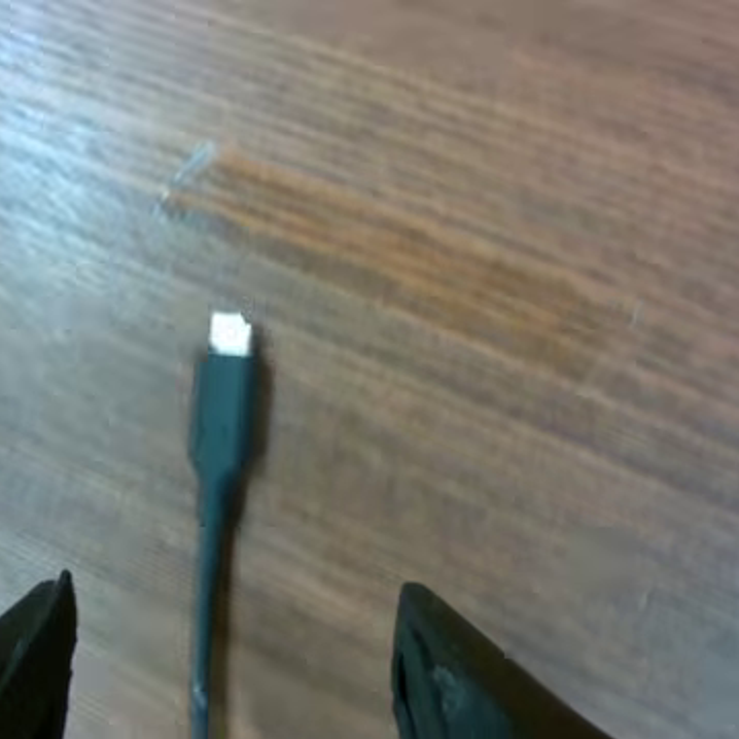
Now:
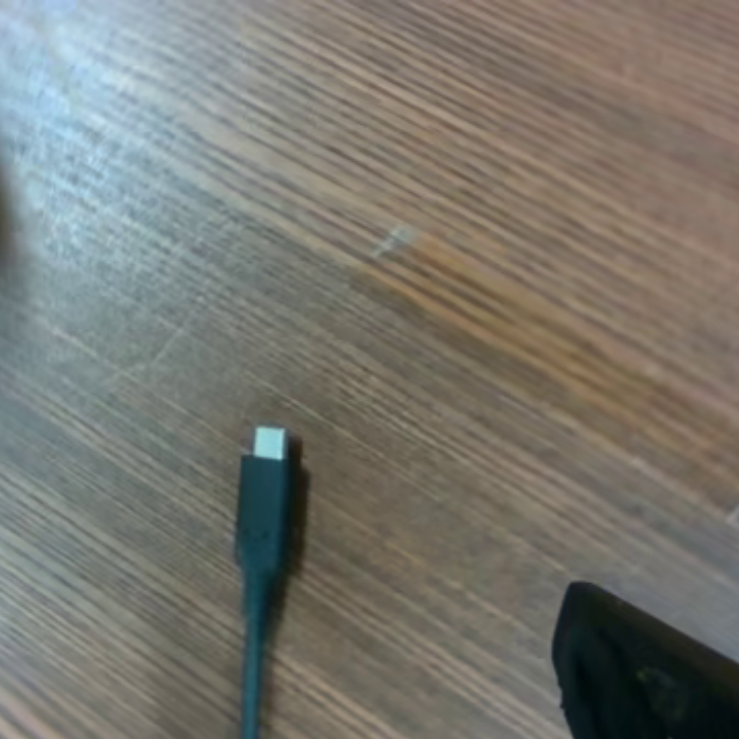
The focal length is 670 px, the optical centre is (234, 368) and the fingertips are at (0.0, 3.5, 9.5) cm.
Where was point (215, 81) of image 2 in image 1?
[1, 29]
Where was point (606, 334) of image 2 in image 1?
[430, 218]
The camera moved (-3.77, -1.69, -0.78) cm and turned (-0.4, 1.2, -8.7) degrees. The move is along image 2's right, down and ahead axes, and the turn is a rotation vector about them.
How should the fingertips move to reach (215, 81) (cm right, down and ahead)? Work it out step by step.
Match in image 1: (1, 29)
Lens distortion: small
Corrected for the turn = (1, 29) rotated by (0.4, -1.2, 8.7) degrees = (39, -12)
Parallax in x = 39 - 215 = -176 px
Pixels from centre = 39 - 234 = -195 px
Depth = (focal length · move right - pixels from centre · move ahead) / parallax = (670 · (-3.77) - (-195) · (-0.78)) / (-176) = (-2525.9 - 152.1) / (-176) = -2678 / (-176) = 15.2 cm
Right of the camera = (x - centre x) · depth / focal length = (215 - 234) · 15.2 / 670 = -0.4 cm
Down from the camera = (y - centre y) · depth / focal length = (81 - 368) · 15.2 / 670 = -6.5 cm
Offset = (right, down, depth) - fingertips = (-0.4, -6.5, 15.2) - (0.0, 3.5, 9.5) = (-0.4, -10.0, 5.7) cm
Between the fingers? no
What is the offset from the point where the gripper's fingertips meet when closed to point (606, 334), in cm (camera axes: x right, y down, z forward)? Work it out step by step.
Match in image 1: (430, 218)
Lens distortion: small
Corrected for the turn = (430, 218) rotated by (0.4, -1.2, 8.7) degrees = (436, 244)
Parallax in x = 436 - 606 = -170 px
Pixels from centre = 436 - 234 = 202 px
Depth = (focal length · move right - pixels from centre · move ahead) / parallax = (670 · (-3.77) - 202 · (-0.78)) / (-170) = (-2525.9 - (-157.56)) / (-170) = -2368.34 / (-170) = 13.9 cm
Right of the camera = (x - centre x) · depth / focal length = (606 - 234) · 13.9 / 670 = 7.7 cm
Down from the camera = (y - centre y) · depth / focal length = (334 - 368) · 13.9 / 670 = -0.7 cm
Offset = (right, down, depth) - fingertips = (7.7, -0.7, 13.9) - (0.0, 3.5, 9.5) = (7.7, -4.2, 4.4) cm
Between the fingers? no
